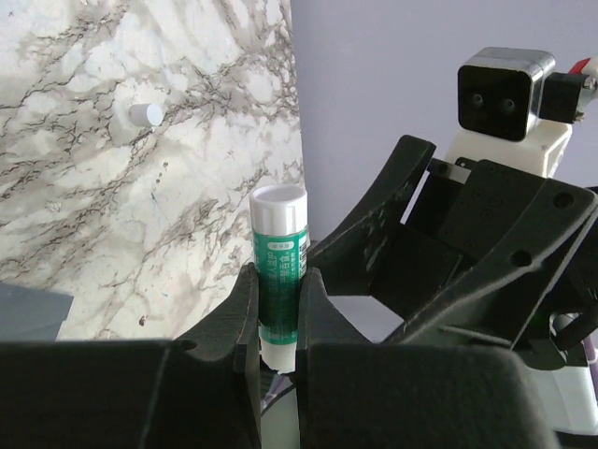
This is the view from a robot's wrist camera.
<question>Camera distance of point 147,99, in cm? A rough figure will do. Leave out the unit.</question>
<answer>34</answer>
<question>Camera distance of point 32,329, in cm? A rough figure will do. Leave out the unit.</question>
<answer>25</answer>
<question>Camera distance of point 9,167, in cm? A rough figure will do. Leave out the unit.</question>
<answer>24</answer>
